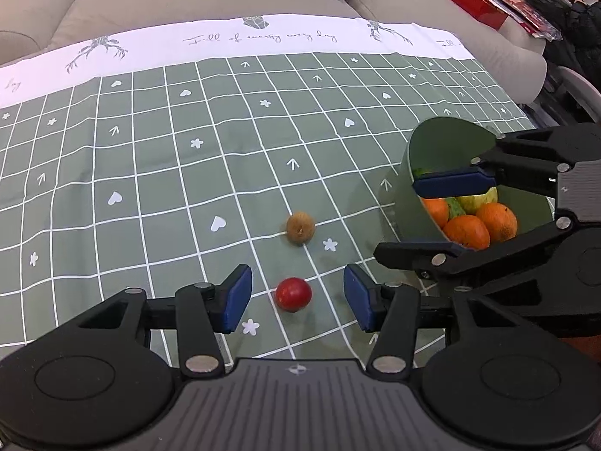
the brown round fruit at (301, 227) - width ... 2.7 centimeters
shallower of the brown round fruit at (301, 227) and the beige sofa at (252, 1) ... the brown round fruit
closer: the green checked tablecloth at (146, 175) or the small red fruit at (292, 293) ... the small red fruit
